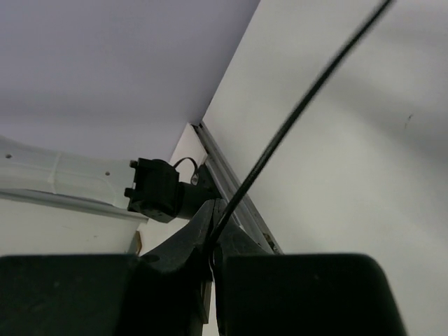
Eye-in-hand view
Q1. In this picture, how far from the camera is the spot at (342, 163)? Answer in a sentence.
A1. The distance from the camera to the spot at (342, 163) is 281 mm.

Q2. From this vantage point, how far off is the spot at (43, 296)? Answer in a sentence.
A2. From the viewpoint of this photo, the spot at (43, 296) is 30 mm away.

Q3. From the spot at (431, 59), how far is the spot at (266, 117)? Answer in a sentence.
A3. distance from the spot at (431, 59) to the spot at (266, 117) is roughly 223 mm

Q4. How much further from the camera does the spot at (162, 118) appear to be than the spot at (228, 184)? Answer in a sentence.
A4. Seen from the camera, the spot at (162, 118) lies further off than the spot at (228, 184) by about 225 mm.

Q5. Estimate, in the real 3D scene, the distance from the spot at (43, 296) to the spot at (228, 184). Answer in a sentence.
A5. The 3D distance between the spot at (43, 296) and the spot at (228, 184) comes to 442 mm.

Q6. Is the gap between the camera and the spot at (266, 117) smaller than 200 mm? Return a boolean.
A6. false

